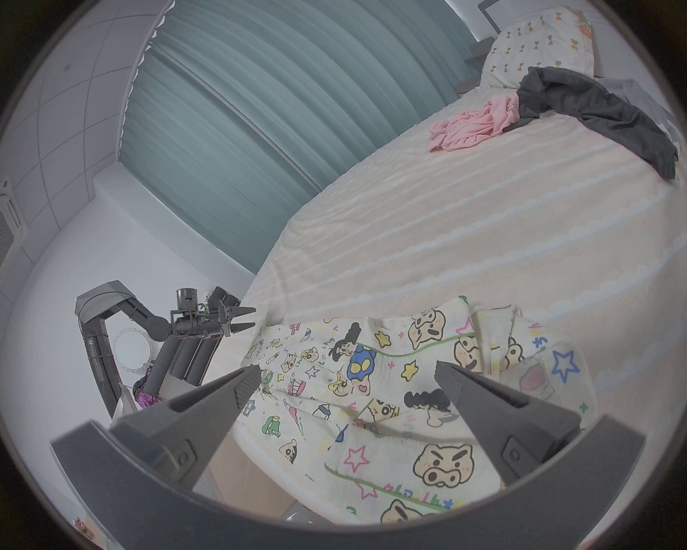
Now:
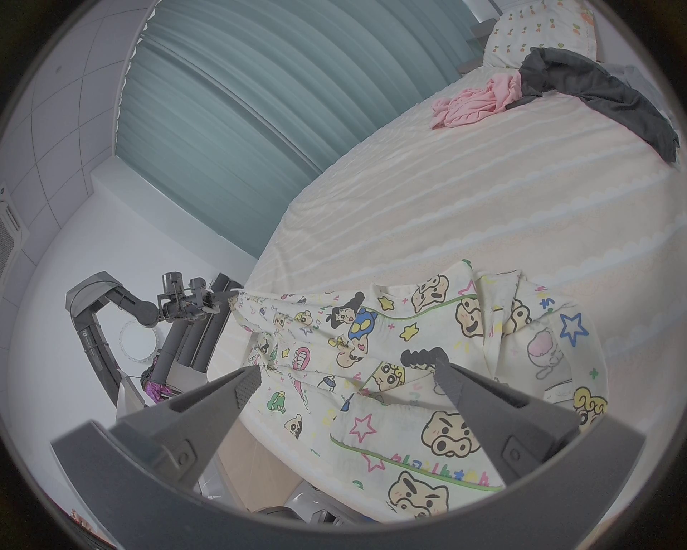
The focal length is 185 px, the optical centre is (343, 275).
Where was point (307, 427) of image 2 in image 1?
[302, 453]
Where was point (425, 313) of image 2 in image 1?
[424, 350]
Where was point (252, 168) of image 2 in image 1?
[252, 183]
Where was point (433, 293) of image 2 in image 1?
[429, 330]
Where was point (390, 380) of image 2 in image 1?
[384, 412]
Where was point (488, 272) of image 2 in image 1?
[484, 307]
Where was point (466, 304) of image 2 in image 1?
[464, 343]
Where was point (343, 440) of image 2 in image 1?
[337, 469]
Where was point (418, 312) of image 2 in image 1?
[416, 348]
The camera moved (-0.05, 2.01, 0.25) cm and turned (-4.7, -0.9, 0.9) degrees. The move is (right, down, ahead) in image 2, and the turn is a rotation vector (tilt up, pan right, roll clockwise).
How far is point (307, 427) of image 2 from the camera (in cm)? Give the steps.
In image 1: (302, 453)
Lens distortion: too large to triangulate
Depth by eye ≈ 20.4 cm
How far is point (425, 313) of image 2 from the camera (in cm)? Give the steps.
In image 1: (424, 350)
Lens distortion: too large to triangulate
Depth by eye ≈ 17.0 cm
